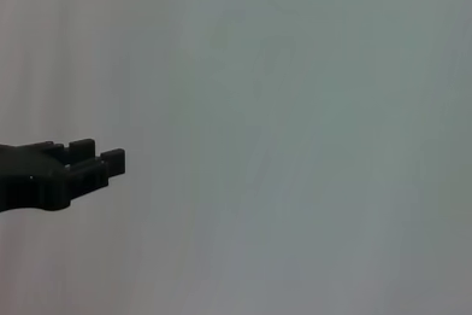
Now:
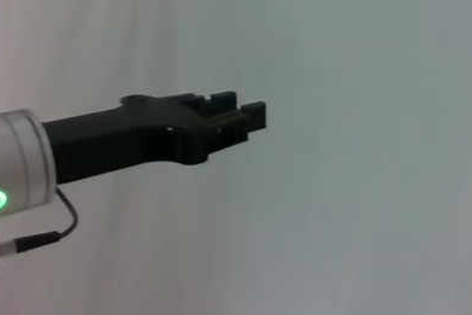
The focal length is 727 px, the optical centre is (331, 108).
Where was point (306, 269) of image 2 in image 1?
[174, 310]
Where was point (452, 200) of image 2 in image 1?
[309, 241]
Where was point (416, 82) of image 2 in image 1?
[278, 134]
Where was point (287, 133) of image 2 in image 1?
[158, 181]
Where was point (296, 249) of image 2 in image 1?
[165, 291]
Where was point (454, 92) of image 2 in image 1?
[312, 143]
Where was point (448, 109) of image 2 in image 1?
[307, 158]
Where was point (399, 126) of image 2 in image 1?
[263, 173]
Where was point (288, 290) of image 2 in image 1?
out of view
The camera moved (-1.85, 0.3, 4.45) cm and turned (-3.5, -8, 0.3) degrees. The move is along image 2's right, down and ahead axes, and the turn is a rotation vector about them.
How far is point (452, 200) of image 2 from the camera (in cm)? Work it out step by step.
Match in image 1: (309, 241)
Lens distortion: small
Without the rotation = (309, 241) rotated by (3.5, 8, -0.3) degrees = (411, 196)
Shift in x = 411 - 452 = -41 px
Pixels from centre = 411 - 331 = 80 px
Depth = (focal length * move right - pixels from centre * move ahead) / shift = (727 * (-1.85) - 80 * 4.45) / (-41) = (-1344.95 - 356) / (-41) = -1700.95 / (-41) = 41.5 cm
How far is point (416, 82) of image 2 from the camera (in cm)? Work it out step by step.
Match in image 1: (278, 134)
Lens distortion: small
Without the rotation = (278, 134) rotated by (3.5, 8, -0.3) degrees = (380, 90)
Shift in x = 380 - 416 = -36 px
Pixels from centre = 380 - 331 = 49 px
Depth = (focal length * move right - pixels from centre * move ahead) / shift = (727 * (-1.85) - 49 * 4.45) / (-36) = (-1344.95 - 218.05) / (-36) = -1563 / (-36) = 43.4 cm
